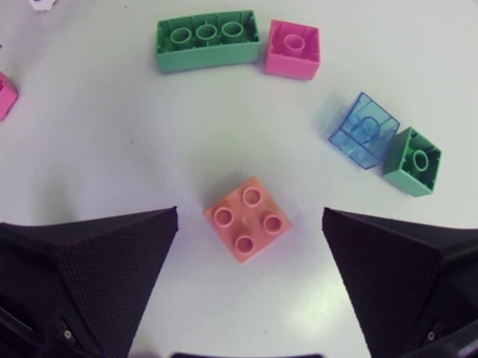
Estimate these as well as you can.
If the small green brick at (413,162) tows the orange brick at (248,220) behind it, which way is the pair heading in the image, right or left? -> right
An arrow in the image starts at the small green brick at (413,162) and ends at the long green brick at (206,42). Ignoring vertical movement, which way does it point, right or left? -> left
